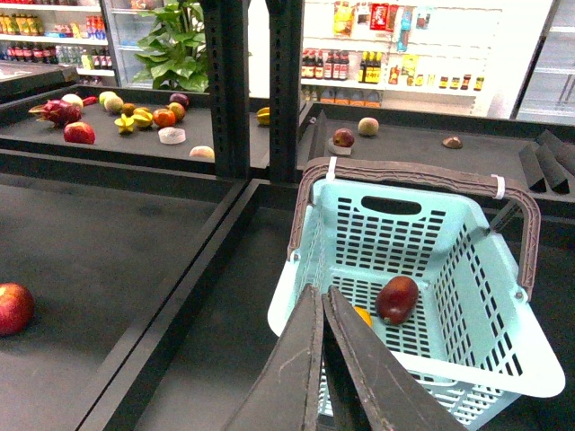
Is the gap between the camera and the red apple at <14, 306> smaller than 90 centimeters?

Yes.

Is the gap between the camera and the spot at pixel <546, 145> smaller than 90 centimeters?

No.

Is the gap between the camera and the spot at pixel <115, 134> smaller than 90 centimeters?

No.

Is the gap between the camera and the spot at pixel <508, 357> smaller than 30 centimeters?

No.

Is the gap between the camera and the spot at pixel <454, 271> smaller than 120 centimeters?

Yes.

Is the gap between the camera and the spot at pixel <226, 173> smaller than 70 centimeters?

No.

